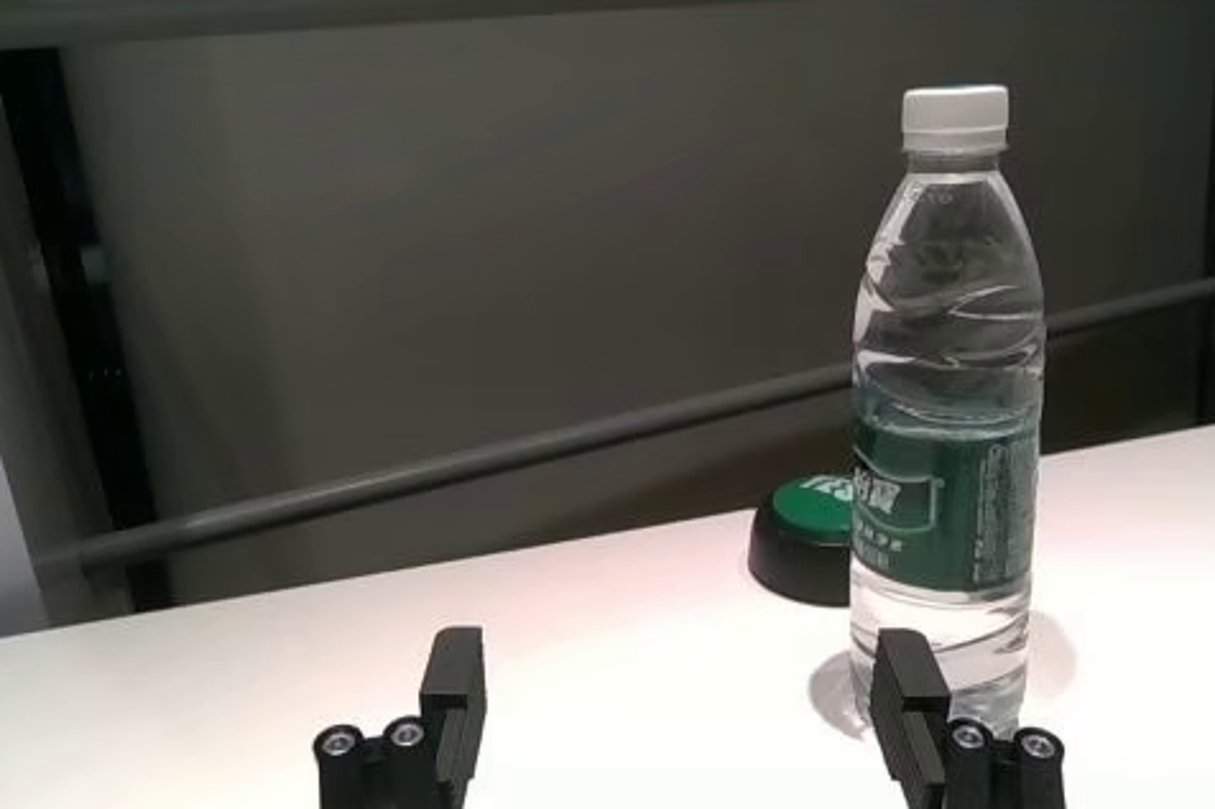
### Please tell me how long the white screw cap @ (x=945, y=118) is. Measure in cm. Leave out the unit.
3.1

### Is the white screw cap @ (x=945, y=118) more than 0.8 cm in width?
yes

